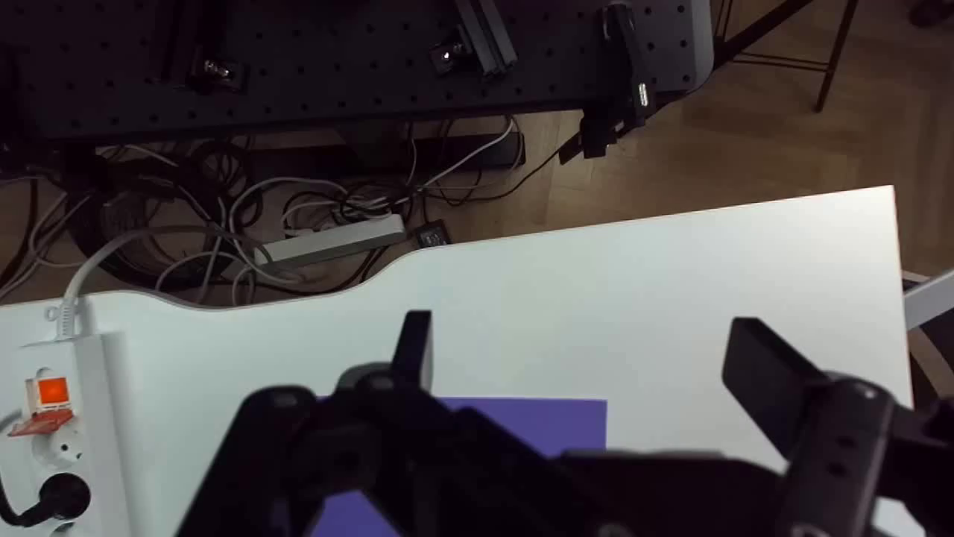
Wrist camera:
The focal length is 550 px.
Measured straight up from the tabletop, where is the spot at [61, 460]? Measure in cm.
3.3 centimetres
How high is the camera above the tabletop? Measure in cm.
50.7 centimetres
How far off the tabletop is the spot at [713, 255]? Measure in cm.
0.0 centimetres
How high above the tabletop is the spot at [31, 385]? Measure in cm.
3.8 centimetres
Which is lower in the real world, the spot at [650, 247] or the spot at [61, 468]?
the spot at [650, 247]
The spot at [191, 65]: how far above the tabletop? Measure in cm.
1.6 centimetres
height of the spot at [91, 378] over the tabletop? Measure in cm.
2.4 centimetres
